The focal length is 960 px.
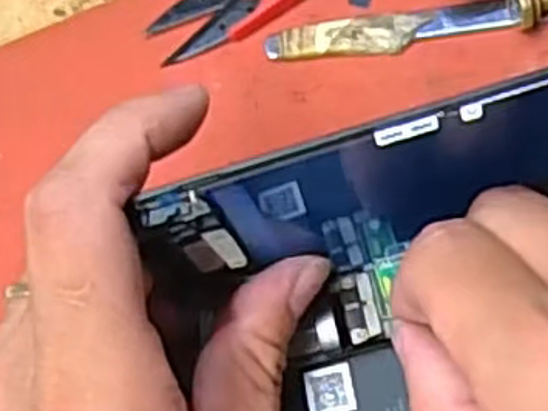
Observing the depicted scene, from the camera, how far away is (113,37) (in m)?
0.31

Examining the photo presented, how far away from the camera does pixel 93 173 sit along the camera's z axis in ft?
0.66

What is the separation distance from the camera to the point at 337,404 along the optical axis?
260 millimetres

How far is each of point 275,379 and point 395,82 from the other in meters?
0.10

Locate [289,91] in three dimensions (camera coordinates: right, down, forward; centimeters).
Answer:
(0.5, -3.5, 29.3)

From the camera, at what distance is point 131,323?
201mm

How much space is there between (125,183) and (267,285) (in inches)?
2.07

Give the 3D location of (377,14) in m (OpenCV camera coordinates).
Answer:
(0.032, -0.059, 0.292)

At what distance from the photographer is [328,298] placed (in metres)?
0.26

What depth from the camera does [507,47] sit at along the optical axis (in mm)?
284

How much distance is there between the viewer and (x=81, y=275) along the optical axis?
0.650ft

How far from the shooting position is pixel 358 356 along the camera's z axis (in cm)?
26.2

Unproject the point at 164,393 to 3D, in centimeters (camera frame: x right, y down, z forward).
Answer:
(-2.2, 3.8, 20.3)

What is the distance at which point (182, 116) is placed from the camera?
0.722 ft
